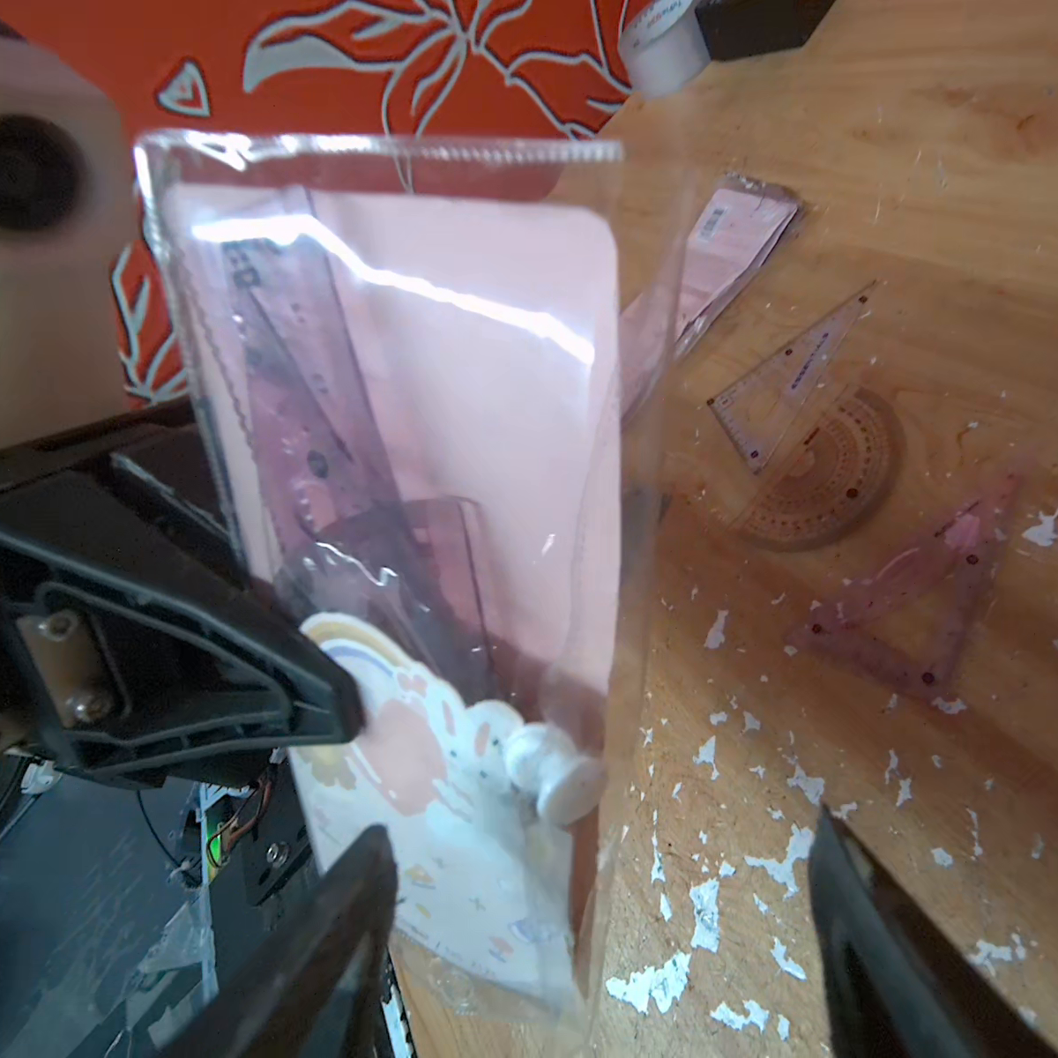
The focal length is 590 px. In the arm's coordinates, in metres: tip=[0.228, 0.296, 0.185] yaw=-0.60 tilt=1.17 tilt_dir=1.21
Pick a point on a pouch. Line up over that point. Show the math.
Pouch: at (493, 368)
Going straight down, the gripper lands at: (846, 933)
Error right in the image ≈ 0.011 m (measured parallel to the ground, though from here the point appears left of the landing spot)
Error up in the image ≈ 0.049 m
Image right, in the arm's axes = (cos(yaw), sin(yaw)) = (cos(-0.60), sin(-0.60)) = (0.825, -0.565)
Image up, in the arm's axes = (-sin(yaw), cos(yaw)) = (0.565, 0.825)
Move = error right × image right + error up × image up = 0.011 × (0.825, -0.565) + 0.049 × (0.565, 0.825) = (0.037, 0.034) m
Target = tip + move = (0.228, 0.296) + (0.037, 0.034) = (0.265, 0.330) m
Distance to move = √(0.037² + 0.034²) = 0.050 m
Lined up to begin with (within 0.02 m)? 0.050 ≥ 0.02, so no
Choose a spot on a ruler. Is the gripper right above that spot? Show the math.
Ruler: at (299, 385)
Going straight down, the gripper lands at: (846, 933)
Error right in the image ≈ -0.022 m
Error up in the image ≈ 0.055 m
Image right, in the arm's axes = (cos(yaw), sin(yaw)) = (cos(-0.60), sin(-0.60)) = (0.825, -0.565)
Image up, in the arm's axes = (-sin(yaw), cos(yaw)) = (0.565, 0.825)
Move = error right × image right + error up × image up = -0.022 × (0.825, -0.565) + 0.055 × (0.565, 0.825) = (0.013, 0.058) m
Target = tip + move = (0.228, 0.296) + (0.013, 0.058) = (0.241, 0.354) m
Distance to move = √(0.013² + 0.058²) = 0.059 m
Lined up (within 0.02 m)? 0.059 ≥ 0.02, so no
